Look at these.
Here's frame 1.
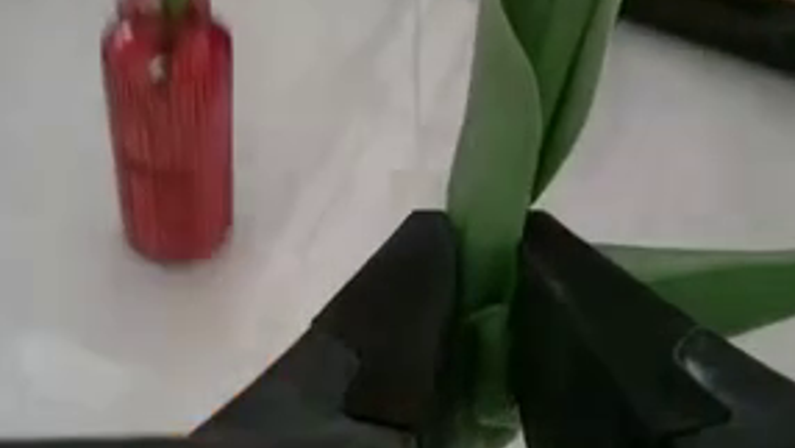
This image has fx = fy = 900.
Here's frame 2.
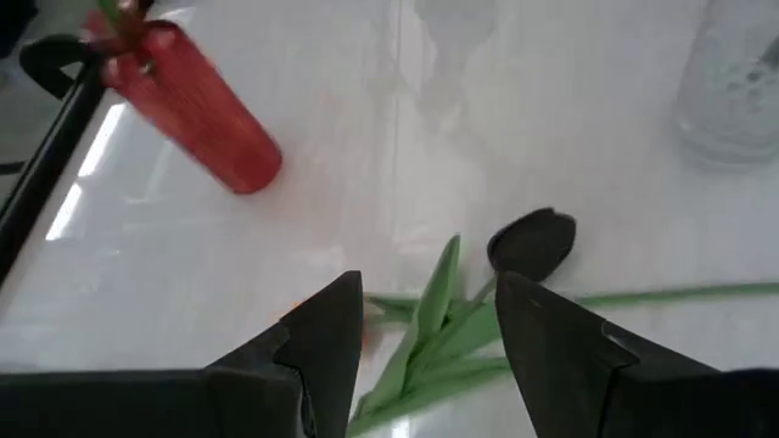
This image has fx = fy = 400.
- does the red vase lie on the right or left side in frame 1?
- Left.
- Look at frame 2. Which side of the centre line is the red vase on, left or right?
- Left.
